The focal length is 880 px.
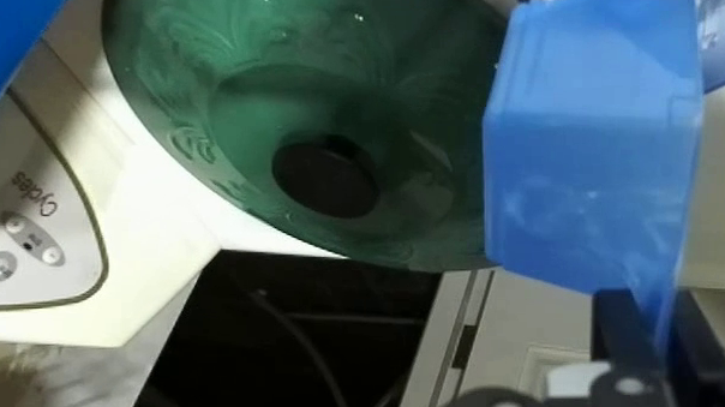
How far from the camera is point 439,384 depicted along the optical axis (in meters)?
1.672

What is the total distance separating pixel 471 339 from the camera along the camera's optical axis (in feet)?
5.601

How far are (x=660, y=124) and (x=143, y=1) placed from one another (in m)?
0.298

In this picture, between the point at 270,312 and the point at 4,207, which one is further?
the point at 270,312

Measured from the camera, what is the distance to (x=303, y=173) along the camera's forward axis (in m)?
0.423

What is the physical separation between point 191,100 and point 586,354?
124.7 centimetres

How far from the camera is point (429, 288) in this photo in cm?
211.2

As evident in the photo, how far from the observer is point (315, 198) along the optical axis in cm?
43.5

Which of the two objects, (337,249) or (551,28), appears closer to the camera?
(551,28)

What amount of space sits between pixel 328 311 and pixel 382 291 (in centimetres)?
23.0

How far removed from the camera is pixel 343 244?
1.673 ft

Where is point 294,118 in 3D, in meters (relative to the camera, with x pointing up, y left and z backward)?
(0.038, 0.030, -0.410)

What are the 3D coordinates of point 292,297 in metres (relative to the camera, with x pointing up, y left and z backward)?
(-0.250, 0.180, -2.381)

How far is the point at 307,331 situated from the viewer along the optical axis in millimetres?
2426

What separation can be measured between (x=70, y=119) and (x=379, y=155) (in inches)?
7.02

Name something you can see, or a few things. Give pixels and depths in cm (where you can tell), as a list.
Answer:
- round green glass lid (317, 58)
- translucent light-blue scoop (587, 159): 15.4 cm

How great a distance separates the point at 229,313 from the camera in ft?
8.486

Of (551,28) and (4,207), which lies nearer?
(551,28)
